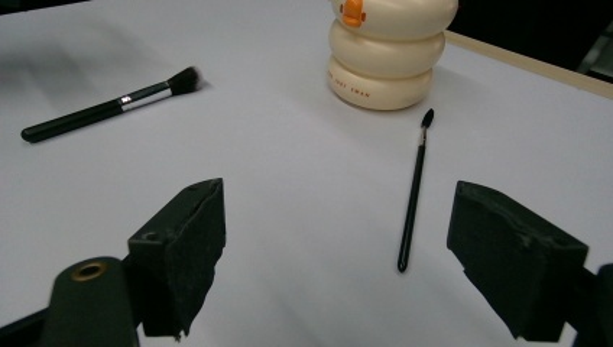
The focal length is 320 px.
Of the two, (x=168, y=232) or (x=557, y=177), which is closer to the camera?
(x=168, y=232)

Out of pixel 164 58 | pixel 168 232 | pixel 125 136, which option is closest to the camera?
pixel 168 232

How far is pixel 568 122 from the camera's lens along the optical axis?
284mm

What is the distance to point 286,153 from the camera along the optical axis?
248 mm

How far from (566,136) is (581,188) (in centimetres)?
6.6

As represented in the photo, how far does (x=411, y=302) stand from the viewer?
0.17 meters

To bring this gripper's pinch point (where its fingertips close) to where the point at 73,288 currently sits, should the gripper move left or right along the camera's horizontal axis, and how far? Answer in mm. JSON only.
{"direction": "left", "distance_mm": 51}

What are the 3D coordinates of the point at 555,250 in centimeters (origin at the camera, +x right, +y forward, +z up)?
(5.1, 6.4, -1.6)

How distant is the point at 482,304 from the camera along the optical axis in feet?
0.55

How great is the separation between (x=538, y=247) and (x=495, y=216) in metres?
0.01

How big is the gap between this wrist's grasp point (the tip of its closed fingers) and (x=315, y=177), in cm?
11.8

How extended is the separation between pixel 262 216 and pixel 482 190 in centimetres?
14.2

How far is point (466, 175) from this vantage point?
233 mm

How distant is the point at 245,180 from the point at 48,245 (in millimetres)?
125

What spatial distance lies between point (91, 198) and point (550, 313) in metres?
0.25

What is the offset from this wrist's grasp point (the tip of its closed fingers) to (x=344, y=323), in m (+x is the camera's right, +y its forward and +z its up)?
(0.011, 0.047, -0.069)

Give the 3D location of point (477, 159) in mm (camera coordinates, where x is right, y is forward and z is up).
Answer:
(135, 246, 11)

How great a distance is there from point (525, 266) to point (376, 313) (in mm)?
106

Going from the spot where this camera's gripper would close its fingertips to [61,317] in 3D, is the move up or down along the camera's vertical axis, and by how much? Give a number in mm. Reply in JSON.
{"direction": "down", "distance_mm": 17}

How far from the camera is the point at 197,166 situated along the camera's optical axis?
237 millimetres

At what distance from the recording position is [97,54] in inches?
14.39

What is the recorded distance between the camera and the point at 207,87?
31.8cm

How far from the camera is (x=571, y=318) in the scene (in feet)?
0.22

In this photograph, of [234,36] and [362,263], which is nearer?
[362,263]

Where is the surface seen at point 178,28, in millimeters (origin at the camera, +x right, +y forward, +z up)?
(-172, 421, 196)

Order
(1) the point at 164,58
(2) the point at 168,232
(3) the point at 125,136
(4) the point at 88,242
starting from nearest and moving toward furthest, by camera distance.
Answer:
(2) the point at 168,232
(4) the point at 88,242
(3) the point at 125,136
(1) the point at 164,58

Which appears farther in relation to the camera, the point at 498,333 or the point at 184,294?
the point at 498,333
